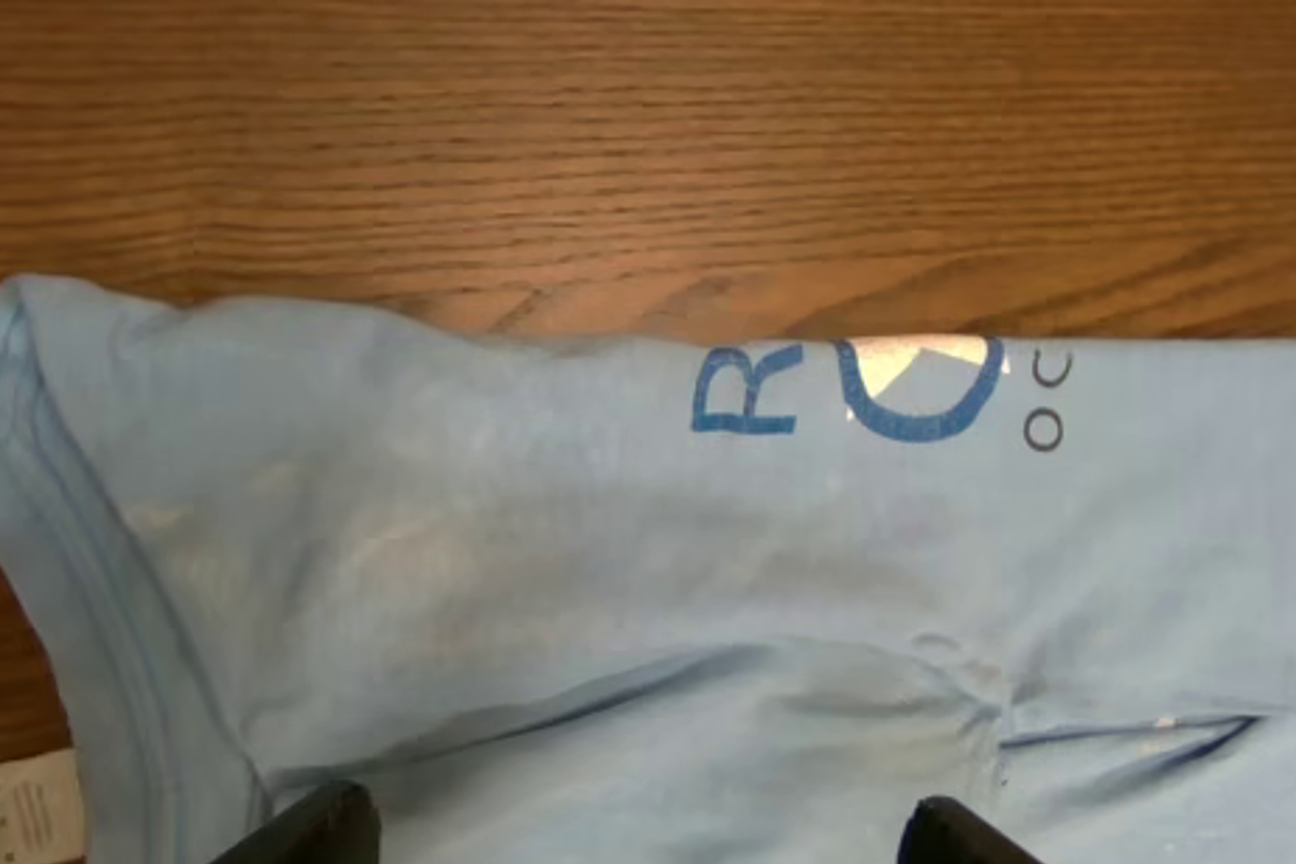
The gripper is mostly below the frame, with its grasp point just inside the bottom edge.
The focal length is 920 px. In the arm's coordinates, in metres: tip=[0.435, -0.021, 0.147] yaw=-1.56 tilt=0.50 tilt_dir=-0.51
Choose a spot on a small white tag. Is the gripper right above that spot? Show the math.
Small white tag: pixel (21, 814)
Spot straight below the gripper: (492, 623)
Gap right in the picture: about -0.111 m
Gap up in the picture: about -0.044 m
Picture right, in the arm's axes = (cos(yaw), sin(yaw)) = (cos(-1.56), sin(-1.56)) = (0.011, -1.000)
Picture up, in the arm's axes = (-sin(yaw), cos(yaw)) = (1.000, 0.011)
Move = gap right * picture right + gap up * picture up = -0.111 * (0.011, -1.000) + (-0.044) * (1.000, 0.011) = (-0.045, 0.111) m
Goal = tip + move = (0.435, -0.021) + (-0.045, 0.111) = (0.390, 0.090) m
Distance to move = sqrt((-0.045)^2 + 0.111^2) = 0.120 m
Lined up (within 0.02 m)? 0.120 >= 0.02, so no
